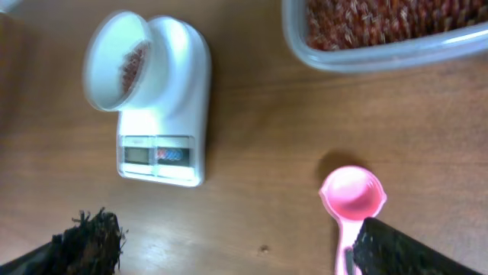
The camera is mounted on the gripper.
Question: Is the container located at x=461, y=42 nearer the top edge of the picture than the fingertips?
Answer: Yes.

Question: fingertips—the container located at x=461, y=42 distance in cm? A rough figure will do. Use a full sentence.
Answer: Right now, the container located at x=461, y=42 is 16 cm from the gripper tips.

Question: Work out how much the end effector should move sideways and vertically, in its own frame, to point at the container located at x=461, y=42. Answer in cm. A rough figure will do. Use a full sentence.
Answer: To center the container located at x=461, y=42 on the tool axis, the gripper moves 12 cm to the right and 6 cm up.

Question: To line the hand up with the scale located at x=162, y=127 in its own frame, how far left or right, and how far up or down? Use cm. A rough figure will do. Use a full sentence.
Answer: The alignment correction needed for the scale located at x=162, y=127 in the end effector's frame is 11 cm to the left and 5 cm down.

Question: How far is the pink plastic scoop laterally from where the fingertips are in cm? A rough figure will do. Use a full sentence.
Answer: The TCP must translate sideways to align with the pink plastic scoop, by 9 cm to the right.

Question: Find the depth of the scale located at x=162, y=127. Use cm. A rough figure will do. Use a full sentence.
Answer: The range from the camera to the scale located at x=162, y=127 is 33 cm.

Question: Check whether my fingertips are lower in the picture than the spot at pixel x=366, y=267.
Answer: No.

